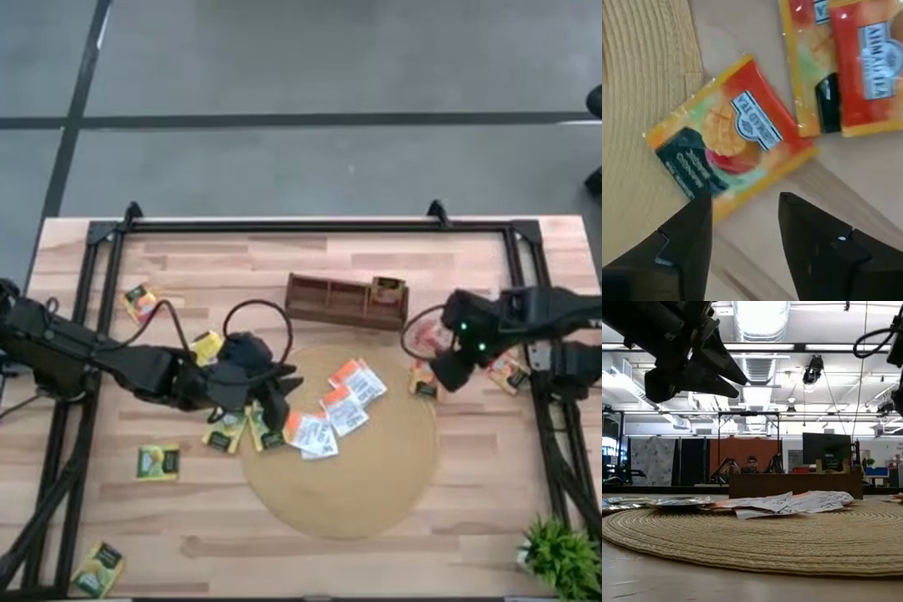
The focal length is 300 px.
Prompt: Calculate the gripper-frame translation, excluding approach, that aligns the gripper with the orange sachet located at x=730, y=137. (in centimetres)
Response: Left 0.6 centimetres; up 0.9 centimetres.

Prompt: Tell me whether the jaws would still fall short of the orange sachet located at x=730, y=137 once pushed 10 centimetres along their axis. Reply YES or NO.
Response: NO.

